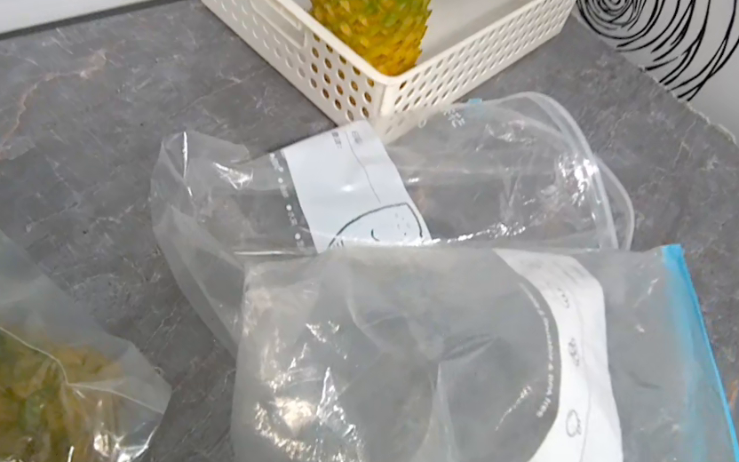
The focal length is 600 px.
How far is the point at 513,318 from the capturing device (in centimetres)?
24.3

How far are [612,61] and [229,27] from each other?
0.412 metres

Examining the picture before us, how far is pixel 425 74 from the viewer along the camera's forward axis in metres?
0.459

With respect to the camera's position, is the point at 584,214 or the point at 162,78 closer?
the point at 584,214

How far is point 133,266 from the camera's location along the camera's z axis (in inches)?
15.73

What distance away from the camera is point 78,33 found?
0.512m

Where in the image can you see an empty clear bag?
(443,409)

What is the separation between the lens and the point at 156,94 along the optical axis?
48.8 centimetres

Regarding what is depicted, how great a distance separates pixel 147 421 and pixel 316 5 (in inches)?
12.62

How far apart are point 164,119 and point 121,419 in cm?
27.4

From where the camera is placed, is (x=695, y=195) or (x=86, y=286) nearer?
(x=86, y=286)

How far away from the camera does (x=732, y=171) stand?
56.4cm

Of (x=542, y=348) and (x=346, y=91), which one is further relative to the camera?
(x=346, y=91)

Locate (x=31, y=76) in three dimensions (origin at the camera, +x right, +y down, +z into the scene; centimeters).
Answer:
(-26.3, -11.4, 47.5)

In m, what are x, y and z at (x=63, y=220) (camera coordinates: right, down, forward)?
(-0.201, -0.008, 0.410)

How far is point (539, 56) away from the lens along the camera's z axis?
61.6cm

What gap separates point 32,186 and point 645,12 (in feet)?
2.124

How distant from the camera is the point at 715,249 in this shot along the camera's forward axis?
1.635 ft
